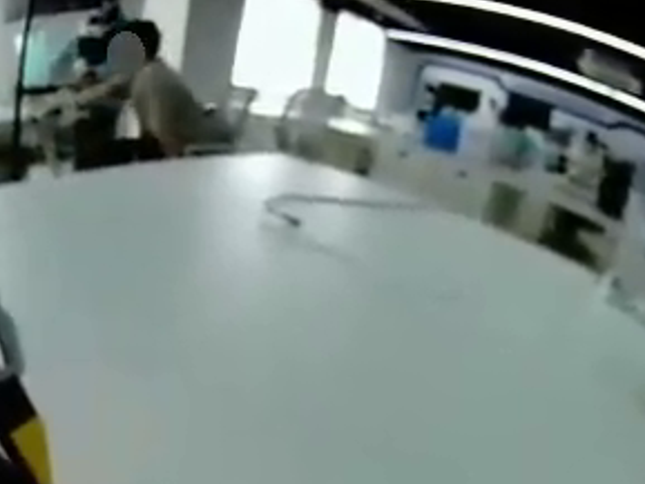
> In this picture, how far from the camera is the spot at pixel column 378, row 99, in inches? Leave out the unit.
220.7
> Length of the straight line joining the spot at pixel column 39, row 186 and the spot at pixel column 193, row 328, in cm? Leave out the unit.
56.3
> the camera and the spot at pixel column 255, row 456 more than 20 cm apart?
yep
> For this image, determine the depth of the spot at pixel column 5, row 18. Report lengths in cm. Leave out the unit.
168.0
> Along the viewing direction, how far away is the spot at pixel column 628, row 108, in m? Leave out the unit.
4.449
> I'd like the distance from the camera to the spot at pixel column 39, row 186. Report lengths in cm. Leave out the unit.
74.3
